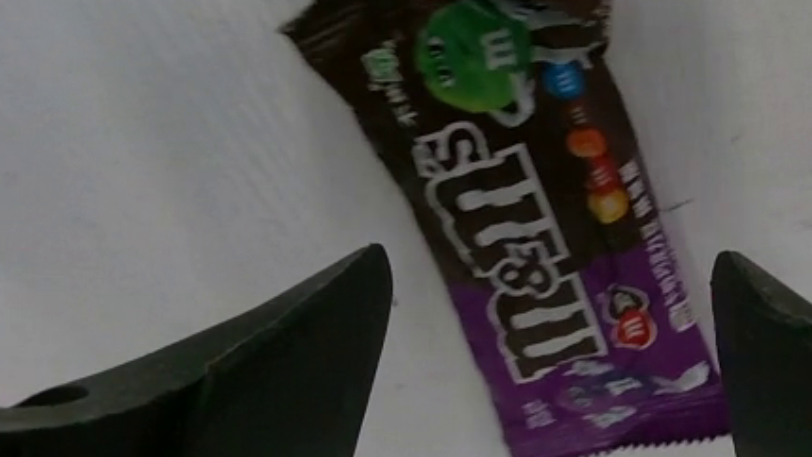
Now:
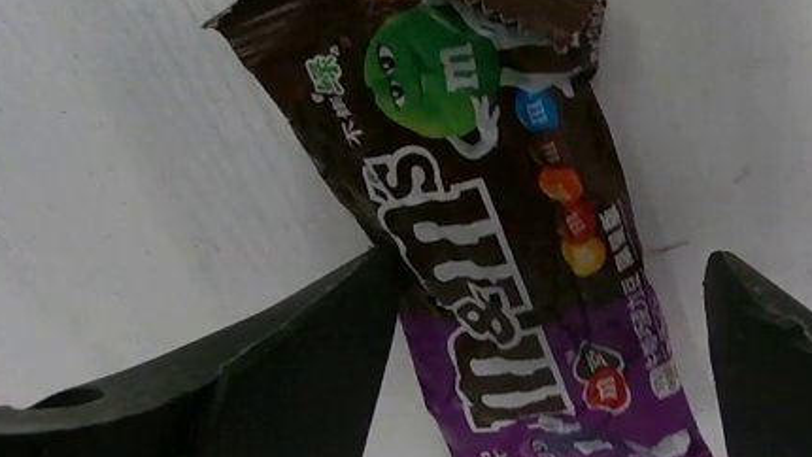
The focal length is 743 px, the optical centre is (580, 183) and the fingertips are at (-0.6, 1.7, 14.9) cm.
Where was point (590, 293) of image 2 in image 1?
[615, 239]
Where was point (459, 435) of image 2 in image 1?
[503, 390]
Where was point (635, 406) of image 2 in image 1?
[659, 340]
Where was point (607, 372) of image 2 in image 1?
[632, 313]
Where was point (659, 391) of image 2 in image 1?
[679, 326]
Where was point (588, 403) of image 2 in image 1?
[618, 342]
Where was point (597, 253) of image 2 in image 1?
[620, 203]
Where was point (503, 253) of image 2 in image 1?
[540, 208]
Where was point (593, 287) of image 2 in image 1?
[618, 234]
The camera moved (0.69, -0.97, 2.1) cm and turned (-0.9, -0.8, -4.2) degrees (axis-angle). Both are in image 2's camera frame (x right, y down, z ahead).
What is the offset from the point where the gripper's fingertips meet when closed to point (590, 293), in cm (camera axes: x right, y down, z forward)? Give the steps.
Match in image 1: (615, 239)
Lens distortion: small
With the camera's turn undone = (615, 239) rotated by (0.9, 0.8, 4.2) degrees = (622, 230)
Parallax in y = 230 - 293 = -63 px
Pixels from centre = 230 - 183 = 47 px
Depth = (focal length × move down - pixels from centre × move ahead) / parallax = (743 × (-0.97) - 47 × 2.1) / (-63) = (-720.71 - 98.7) / (-63) = -819.41 / (-63) = 13.0 cm
Right of the camera = (x - centre x) × depth / focal length = (590 - 580) × 13.0 / 743 = 0.2 cm
Down from the camera = (y - centre y) × depth / focal length = (293 - 183) × 13.0 / 743 = 1.9 cm
Offset = (right, down, depth) - fingertips = (0.2, 1.9, 13.0) - (-0.6, 1.7, 14.9) = (0.8, 0.2, -1.9) cm
Would closing now pinch that exact spot? maybe
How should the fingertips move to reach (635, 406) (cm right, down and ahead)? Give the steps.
Match in image 1: (659, 340)
Lens distortion: small
With the camera's turn undone = (659, 340) rotated by (0.9, 0.8, 4.2) degrees = (658, 334)
Parallax in y = 334 - 406 = -72 px
Pixels from centre = 334 - 183 = 151 px
Depth = (focal length × move down - pixels from centre × move ahead) / parallax = (743 × (-0.97) - 151 × 2.1) / (-72) = (-720.71 - 317.1) / (-72) = -1037.81 / (-72) = 14.4 cm
Right of the camera = (x - centre x) × depth / focal length = (635 - 580) × 14.4 / 743 = 1.1 cm
Down from the camera = (y - centre y) × depth / focal length = (406 - 183) × 14.4 / 743 = 4.3 cm
Offset = (right, down, depth) - fingertips = (1.1, 4.3, 14.4) - (-0.6, 1.7, 14.9) = (1.7, 2.6, -0.5) cm
Would closing now pinch that exact spot? maybe
